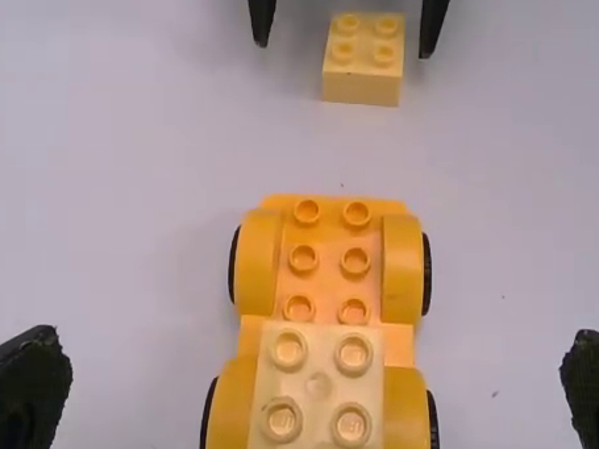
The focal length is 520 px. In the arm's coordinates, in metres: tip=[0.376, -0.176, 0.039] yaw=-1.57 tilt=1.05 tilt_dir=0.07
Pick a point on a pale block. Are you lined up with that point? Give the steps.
Pale block: at (316, 411)
Spot straight below the gripper: (330, 394)
Gap right in the image ≈ -0.003 m
Gap up in the image ≈ -0.004 m
Image right, in the arm's axes = (cos(yaw), sin(yaw)) = (cos(-1.57), sin(-1.57)) = (0.001, -1.000)
Image up, in the arm's axes = (-sin(yaw), cos(yaw)) = (1.000, 0.001)
Move = gap right × image right + gap up × image up = -0.003 × (0.001, -1.000) + (-0.004) × (1.000, 0.001) = (-0.004, 0.003) m
New position = tip + move = (0.376, -0.176) + (-0.004, 0.003) = (0.372, -0.173) m
Distance to move = √((-0.004)² + 0.003²) = 0.005 m
Lined up (within 0.02 m)? 0.005 < 0.02, so yes
